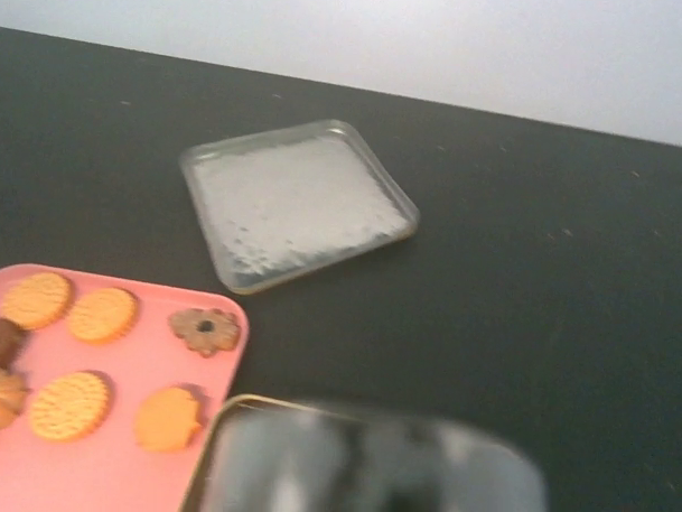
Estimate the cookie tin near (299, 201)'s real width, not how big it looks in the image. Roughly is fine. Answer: 19 centimetres
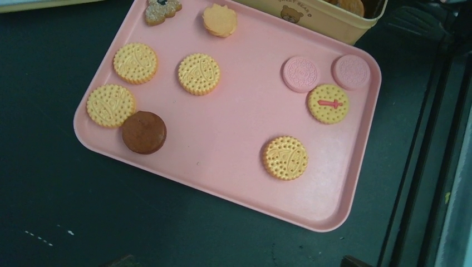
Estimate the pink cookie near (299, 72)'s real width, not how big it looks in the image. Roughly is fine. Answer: 4 centimetres
